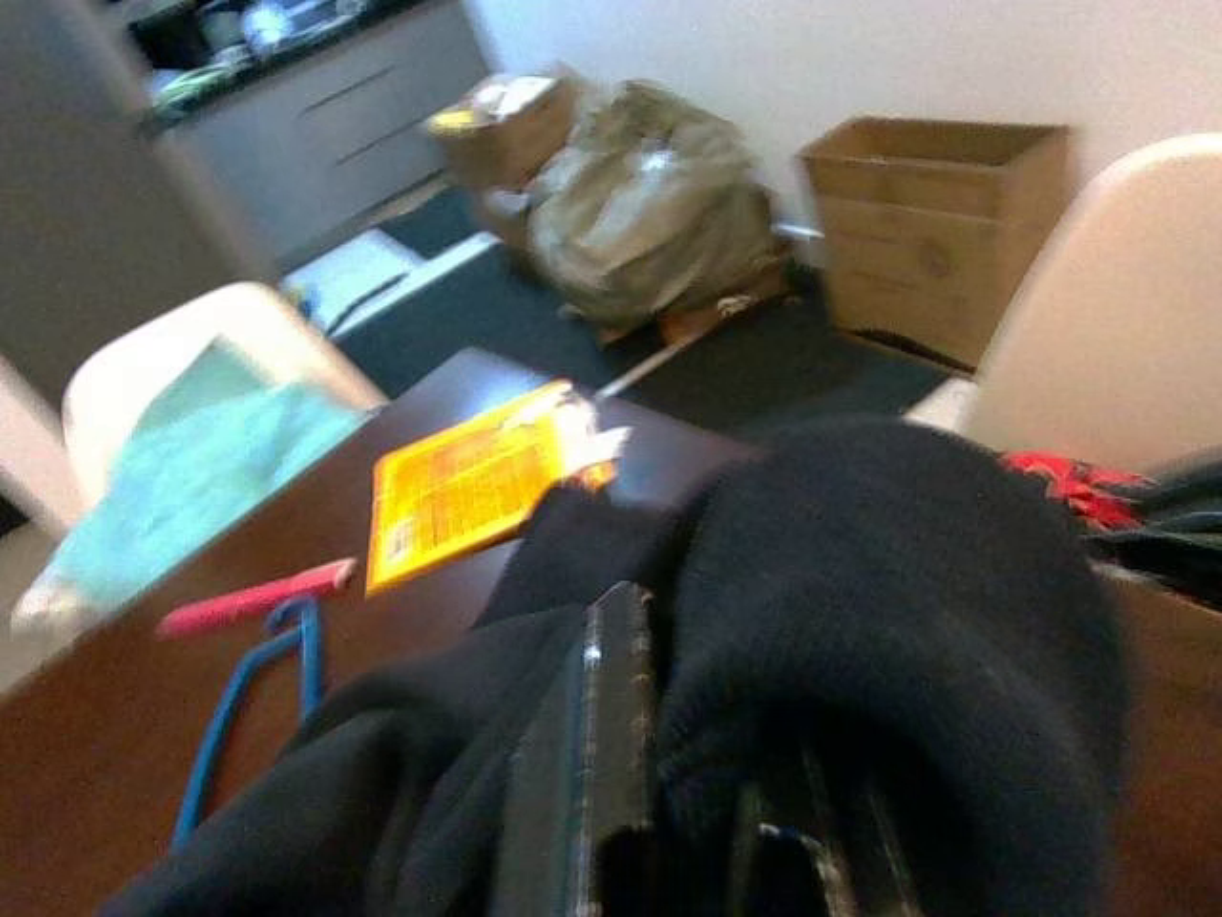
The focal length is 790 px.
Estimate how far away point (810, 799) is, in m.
0.07
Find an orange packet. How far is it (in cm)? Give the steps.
Position in the image: (474, 482)
Opposite edges: (371, 529), (598, 428)
Apparent span = √((598 − 371)² + (529 − 428)²) = 248 px
Actual span ≈ 15.1 cm
Depth = focal length × actual span / apparent span = 790 × 15.1 / 248 = 48.1 cm
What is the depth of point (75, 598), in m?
0.65
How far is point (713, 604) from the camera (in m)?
0.08
